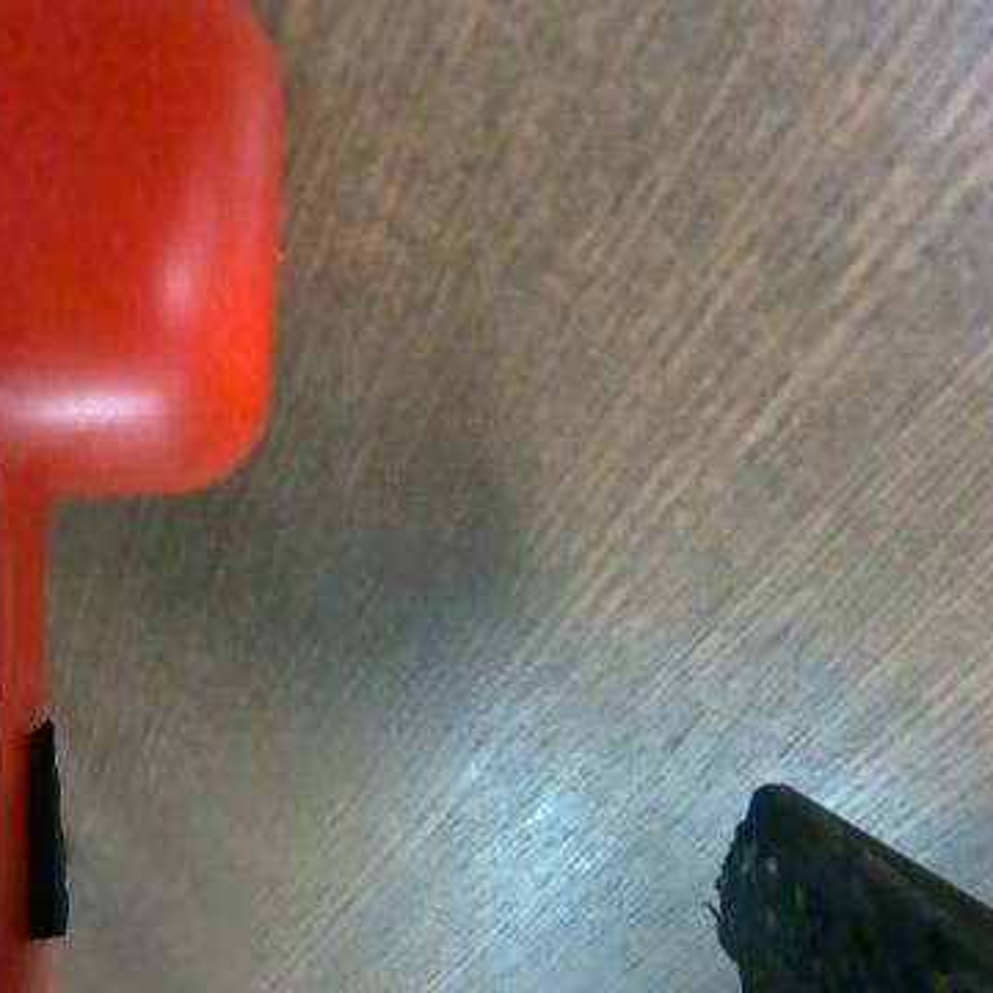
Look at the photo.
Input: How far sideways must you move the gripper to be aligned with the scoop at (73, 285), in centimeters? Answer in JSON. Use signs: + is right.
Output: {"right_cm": -3.1}
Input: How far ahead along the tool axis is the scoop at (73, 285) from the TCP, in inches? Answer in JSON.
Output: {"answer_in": 0.8}
